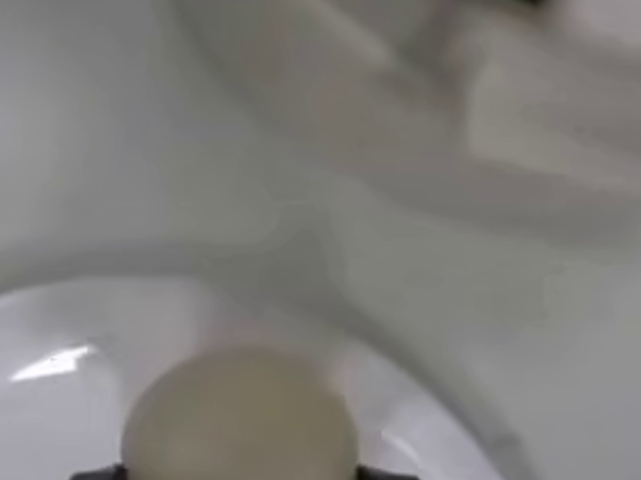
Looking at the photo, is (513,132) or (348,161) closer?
(513,132)

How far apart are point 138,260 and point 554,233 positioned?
7.02 inches

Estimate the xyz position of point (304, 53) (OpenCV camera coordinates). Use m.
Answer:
(-0.007, -0.067, 0.282)

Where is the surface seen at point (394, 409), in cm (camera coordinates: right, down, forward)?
(2.6, 6.3, 28.2)

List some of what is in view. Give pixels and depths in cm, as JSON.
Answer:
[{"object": "bun", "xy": [237, 448], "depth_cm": 22.4}]

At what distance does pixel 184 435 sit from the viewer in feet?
0.73

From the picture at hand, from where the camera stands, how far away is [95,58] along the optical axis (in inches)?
12.40

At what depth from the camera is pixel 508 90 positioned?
197 millimetres

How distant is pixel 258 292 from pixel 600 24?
192 mm

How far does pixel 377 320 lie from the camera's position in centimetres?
31.3

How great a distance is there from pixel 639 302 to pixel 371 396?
0.446 feet

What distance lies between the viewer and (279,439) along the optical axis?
0.749ft

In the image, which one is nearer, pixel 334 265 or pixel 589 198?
pixel 334 265

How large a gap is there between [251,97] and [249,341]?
0.11m

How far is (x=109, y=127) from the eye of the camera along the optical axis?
308mm

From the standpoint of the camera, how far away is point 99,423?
0.26m

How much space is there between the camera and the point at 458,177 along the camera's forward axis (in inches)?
13.33

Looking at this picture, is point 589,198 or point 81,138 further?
point 589,198
